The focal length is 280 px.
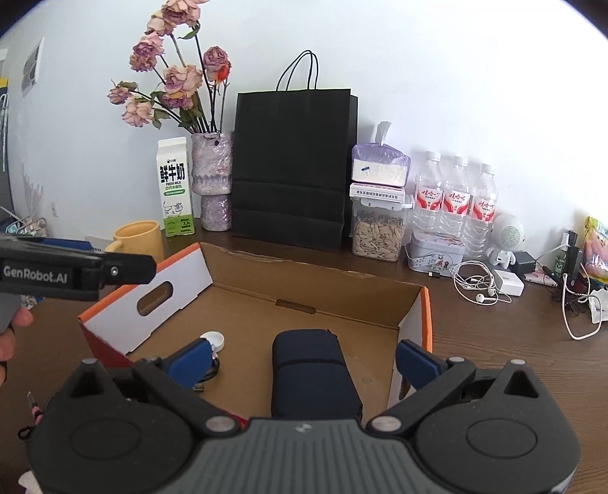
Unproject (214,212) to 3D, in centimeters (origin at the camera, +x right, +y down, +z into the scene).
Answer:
(-21.8, -14.9, 64.3)

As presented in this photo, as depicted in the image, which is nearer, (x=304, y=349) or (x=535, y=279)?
(x=304, y=349)

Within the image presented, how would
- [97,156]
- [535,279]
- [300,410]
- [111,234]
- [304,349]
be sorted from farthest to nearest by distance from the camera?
[111,234], [97,156], [535,279], [304,349], [300,410]

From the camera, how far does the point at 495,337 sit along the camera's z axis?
13.29 inches

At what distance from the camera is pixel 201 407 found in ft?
0.201

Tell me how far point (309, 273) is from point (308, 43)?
543 mm

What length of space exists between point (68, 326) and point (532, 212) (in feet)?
3.052

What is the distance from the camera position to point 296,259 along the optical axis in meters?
0.544

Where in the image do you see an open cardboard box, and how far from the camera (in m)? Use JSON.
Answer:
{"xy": [304, 296], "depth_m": 0.383}

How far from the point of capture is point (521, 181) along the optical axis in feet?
1.548

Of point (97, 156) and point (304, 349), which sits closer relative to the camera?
point (304, 349)

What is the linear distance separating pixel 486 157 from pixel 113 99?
0.896 m

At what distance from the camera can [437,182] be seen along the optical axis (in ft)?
1.709

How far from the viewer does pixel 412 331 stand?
0.935ft

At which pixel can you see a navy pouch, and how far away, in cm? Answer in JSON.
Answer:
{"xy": [312, 372], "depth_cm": 24.0}

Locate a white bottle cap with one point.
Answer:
[213,339]

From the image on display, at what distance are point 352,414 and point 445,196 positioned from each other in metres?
0.486

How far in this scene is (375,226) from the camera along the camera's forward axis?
0.522 metres

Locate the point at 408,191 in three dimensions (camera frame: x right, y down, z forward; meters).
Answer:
(0.220, -0.177, 0.558)

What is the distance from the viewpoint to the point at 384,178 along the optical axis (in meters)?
0.467
